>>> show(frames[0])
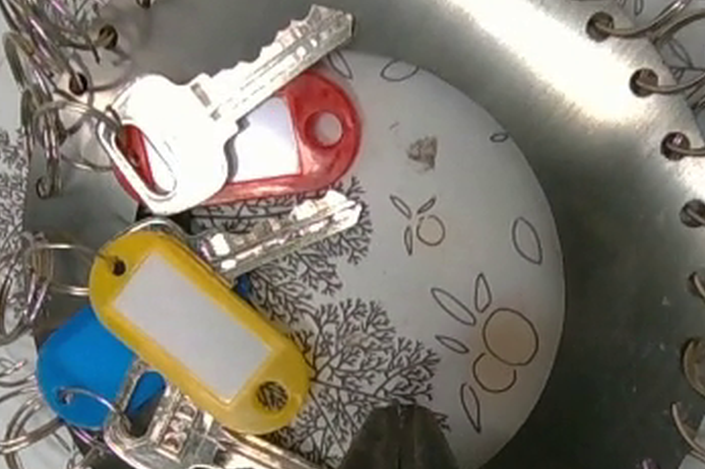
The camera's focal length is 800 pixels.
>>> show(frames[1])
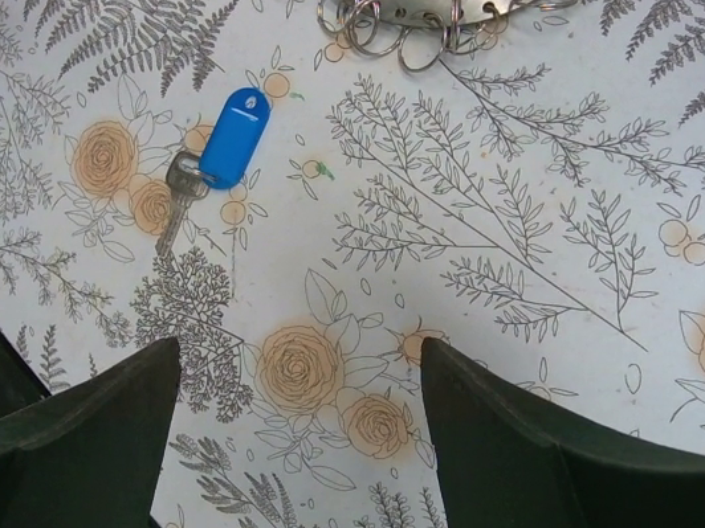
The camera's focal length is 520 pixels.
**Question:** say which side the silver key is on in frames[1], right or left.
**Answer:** Left.

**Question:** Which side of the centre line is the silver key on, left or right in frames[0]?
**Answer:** Left.

